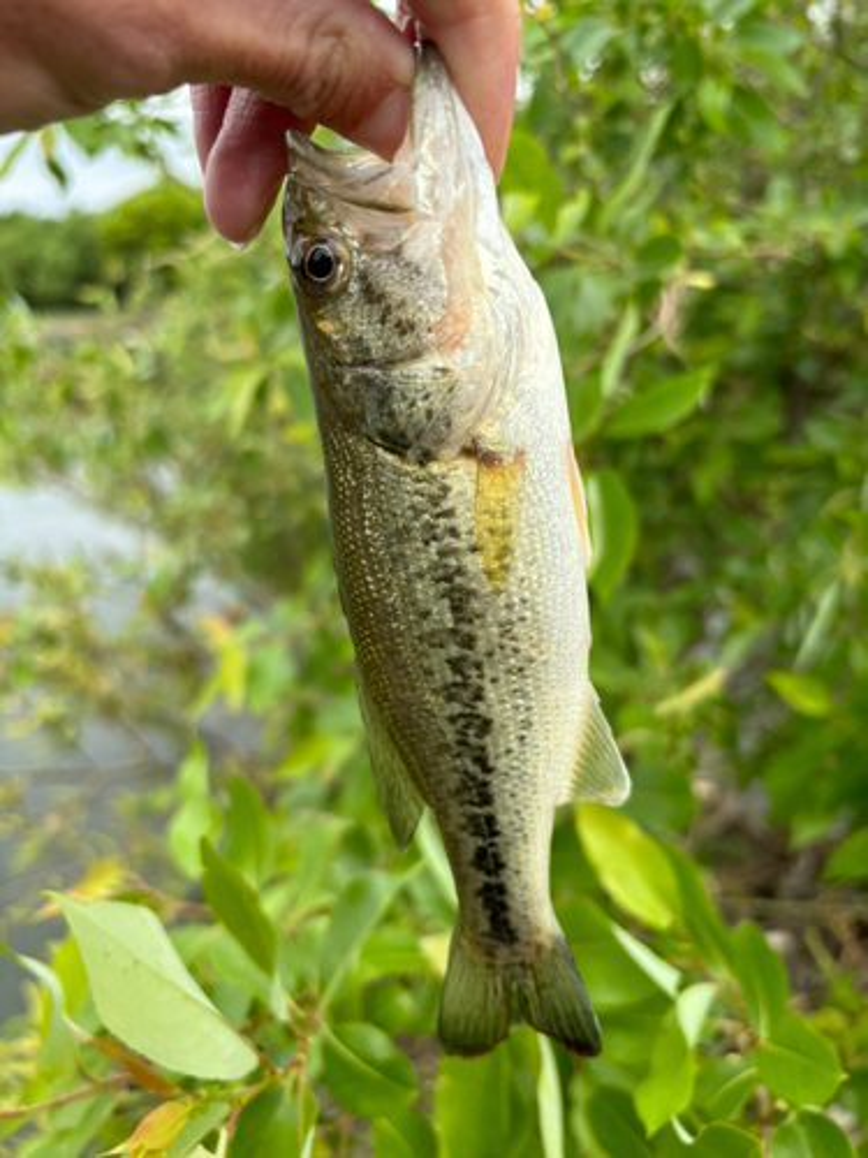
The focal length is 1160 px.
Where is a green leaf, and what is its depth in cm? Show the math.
Pixel: (153, 992)
Edge pixels: (68, 897), (227, 1080)
Apparent span = √((227 − 68)² + (1080 − 897)²) = 242 px
Actual span ≈ 6.0 cm
Distance from the camera = focal length × actual span ÷ apparent span = 1160 × 6.0 ÷ 242 = 28.8 cm
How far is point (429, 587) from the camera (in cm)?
33.2
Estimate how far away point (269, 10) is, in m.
0.295
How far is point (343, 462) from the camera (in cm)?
33.9
